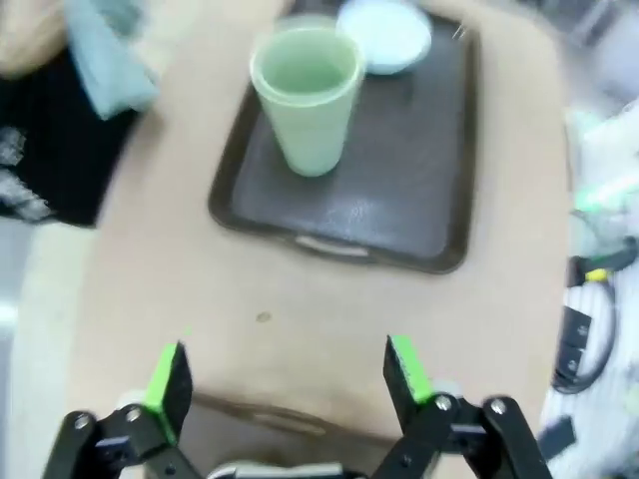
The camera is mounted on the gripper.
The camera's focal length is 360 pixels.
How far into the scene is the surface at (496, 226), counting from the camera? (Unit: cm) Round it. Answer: It's 40 centimetres away.
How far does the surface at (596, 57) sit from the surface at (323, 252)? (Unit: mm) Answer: Just about 2181 millimetres.
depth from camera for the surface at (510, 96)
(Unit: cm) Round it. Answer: Approximately 44 centimetres.
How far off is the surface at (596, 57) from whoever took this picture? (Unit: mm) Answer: Its depth is about 1389 millimetres.
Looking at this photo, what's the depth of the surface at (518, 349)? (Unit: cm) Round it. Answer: It's 37 centimetres away.
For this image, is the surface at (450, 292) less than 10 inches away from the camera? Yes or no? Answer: no
